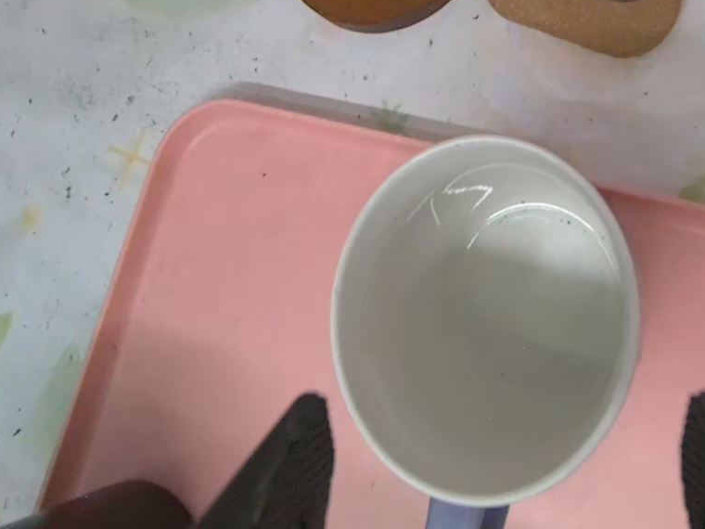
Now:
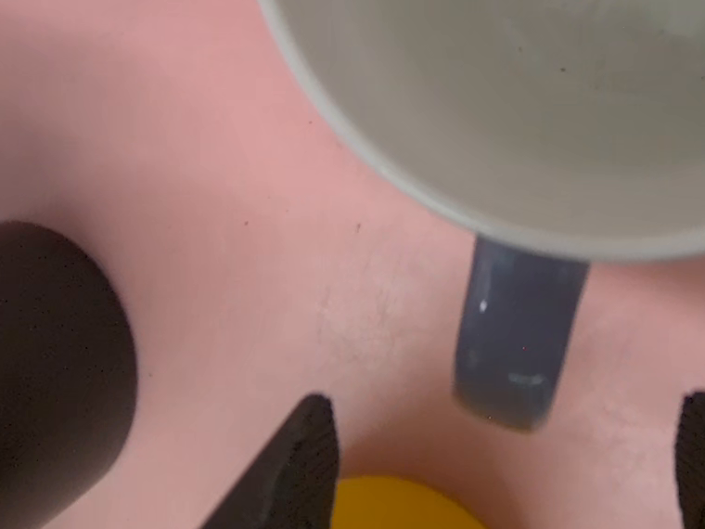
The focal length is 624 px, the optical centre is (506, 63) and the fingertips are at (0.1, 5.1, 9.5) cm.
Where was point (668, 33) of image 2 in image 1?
[563, 352]
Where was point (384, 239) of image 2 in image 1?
[390, 494]
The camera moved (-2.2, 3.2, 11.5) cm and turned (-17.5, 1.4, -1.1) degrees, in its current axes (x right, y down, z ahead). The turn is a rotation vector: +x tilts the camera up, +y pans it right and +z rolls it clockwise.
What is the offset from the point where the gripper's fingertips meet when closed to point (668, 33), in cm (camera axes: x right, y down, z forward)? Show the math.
Same point in image 1: (563, 352)
Lens distortion: small
Corrected for the turn = (563, 352) rotated by (17.5, -1.4, 1.1) degrees = (540, 144)
Parallax in x = 540 − 668 = -128 px
Pixels from centre = 540 − 506 = 34 px
Depth = (focal length × move right − pixels from centre × move ahead) ÷ parallax = (624 × (-2.2) − 34 × 11.5) ÷ (-128) = (-1372.8 − 391) ÷ (-128) = -1763.8 ÷ (-128) = 13.8 cm
Right of the camera = (x − centre x) × depth ÷ focal length = (668 − 506) × 13.8 ÷ 624 = 3.6 cm
Down from the camera = (y − centre y) × depth ÷ focal length = (33 − 63) × 13.8 ÷ 624 = -0.7 cm
Offset = (right, down, depth) − fingertips = (3.6, -0.7, 13.8) − (0.1, 5.1, 9.5) = (3.5, -5.8, 4.3) cm
Is that point where the fingertips would close? no
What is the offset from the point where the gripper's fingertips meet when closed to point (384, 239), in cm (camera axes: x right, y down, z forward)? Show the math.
Same point in image 1: (390, 494)
Lens distortion: small, but non-square pixels can throw off triangulation
Depth by eye ≈ 16.3 cm
Right of the camera ≈ -3.2 cm
Down from the camera ≈ 4.3 cm
Offset = (right, down, depth) − fingertips = (-3.2, 4.3, 16.3) − (0.1, 5.1, 9.5) = (-3.3, -0.8, 6.8) cm
Is that point where the fingertips would close? no
